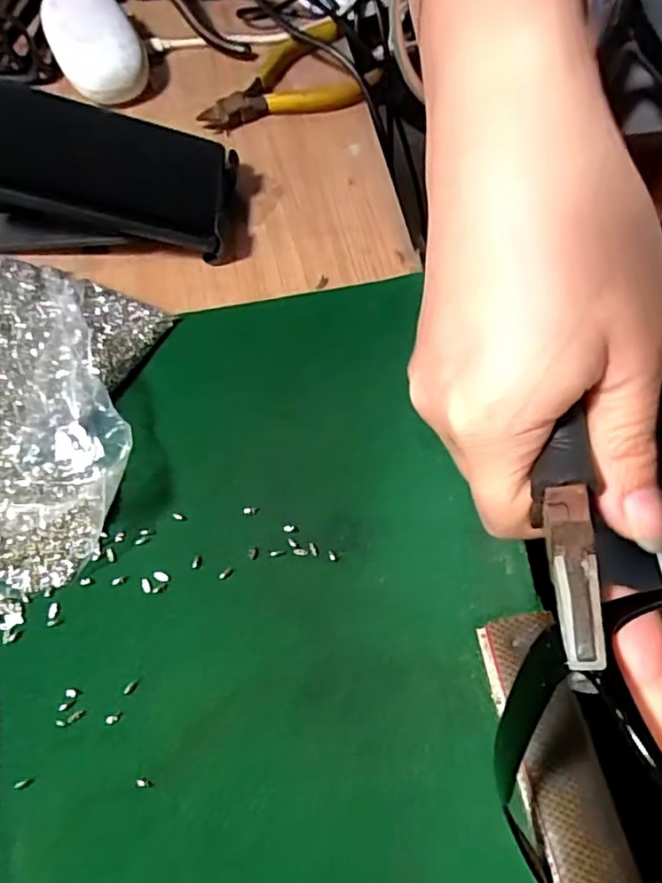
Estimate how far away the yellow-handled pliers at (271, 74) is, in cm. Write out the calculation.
Opposite edges: (208, 129), (349, 75)
Real size across the view ≈ 10.0 cm
Size in pixels = √((349 - 208)² + (129 - 75)²) = 151 px
Focal length ≈ 610 px
Depth = focal length · real size / size in pixels = 610 · 10.0 / 151 = 40.4 cm
